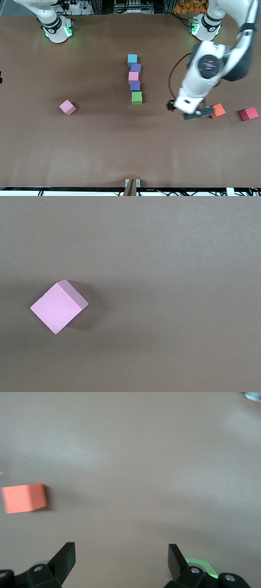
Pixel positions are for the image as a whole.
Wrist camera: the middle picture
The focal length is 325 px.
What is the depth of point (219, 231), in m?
0.57
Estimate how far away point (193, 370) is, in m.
0.60
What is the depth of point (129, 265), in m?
0.57
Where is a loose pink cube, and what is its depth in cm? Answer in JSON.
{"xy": [60, 306], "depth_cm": 51.8}
